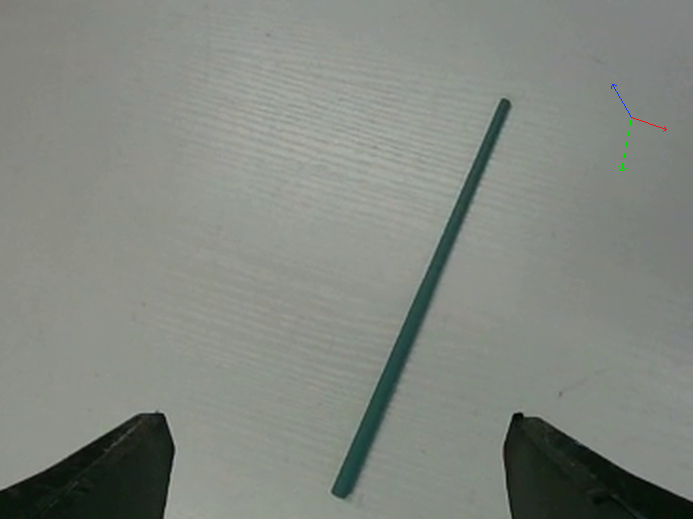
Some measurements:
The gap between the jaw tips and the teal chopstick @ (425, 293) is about 182mm.
